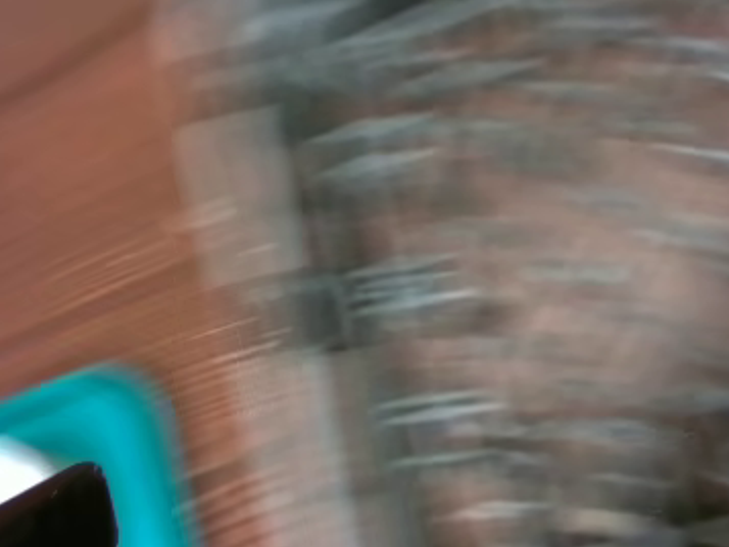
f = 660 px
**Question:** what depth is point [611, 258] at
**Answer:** approx. 279 mm

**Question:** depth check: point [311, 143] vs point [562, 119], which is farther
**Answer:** point [311, 143]

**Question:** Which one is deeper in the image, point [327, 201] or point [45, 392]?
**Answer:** point [45, 392]

